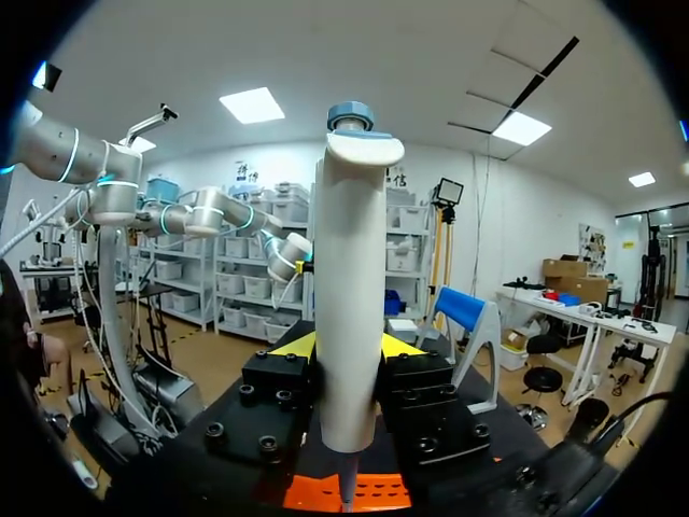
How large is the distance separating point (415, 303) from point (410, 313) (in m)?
0.475

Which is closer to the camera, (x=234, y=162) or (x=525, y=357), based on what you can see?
(x=525, y=357)

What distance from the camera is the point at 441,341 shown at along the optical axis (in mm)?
832

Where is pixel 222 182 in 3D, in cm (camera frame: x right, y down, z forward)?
(-188.8, -103.2, 289.1)

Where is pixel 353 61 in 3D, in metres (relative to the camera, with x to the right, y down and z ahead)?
(0.035, -1.528, 1.354)

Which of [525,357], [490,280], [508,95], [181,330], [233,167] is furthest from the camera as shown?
[233,167]

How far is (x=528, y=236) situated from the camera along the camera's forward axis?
101.39 inches

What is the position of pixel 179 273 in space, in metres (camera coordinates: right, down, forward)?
(-2.542, 0.315, 2.693)

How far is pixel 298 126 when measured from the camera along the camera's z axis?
2479 millimetres

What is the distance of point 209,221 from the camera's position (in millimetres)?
675

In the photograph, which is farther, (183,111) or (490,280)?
(490,280)

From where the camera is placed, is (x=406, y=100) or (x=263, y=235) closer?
(x=263, y=235)

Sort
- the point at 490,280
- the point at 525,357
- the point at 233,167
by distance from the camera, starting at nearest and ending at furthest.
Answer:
the point at 525,357
the point at 490,280
the point at 233,167

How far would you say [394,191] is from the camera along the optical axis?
270.8cm

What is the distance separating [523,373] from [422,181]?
101.10 inches

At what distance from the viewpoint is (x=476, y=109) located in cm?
171.5

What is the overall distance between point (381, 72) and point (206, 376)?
2.951m

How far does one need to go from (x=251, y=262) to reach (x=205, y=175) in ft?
6.285

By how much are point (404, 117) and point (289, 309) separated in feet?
8.367

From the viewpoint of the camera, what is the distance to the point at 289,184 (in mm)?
2264

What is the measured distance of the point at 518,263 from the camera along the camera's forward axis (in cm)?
258.2

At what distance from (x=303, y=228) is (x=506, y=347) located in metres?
2.562

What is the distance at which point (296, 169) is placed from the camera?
2820mm
